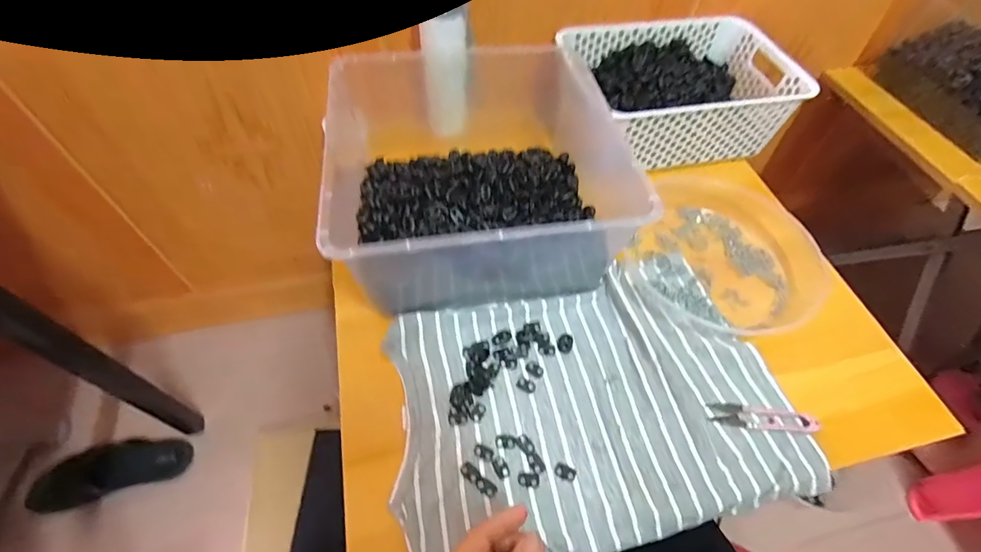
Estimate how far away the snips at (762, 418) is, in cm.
43.5
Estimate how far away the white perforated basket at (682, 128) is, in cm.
64.8
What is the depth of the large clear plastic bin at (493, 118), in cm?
51.8
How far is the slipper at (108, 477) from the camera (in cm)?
81.8
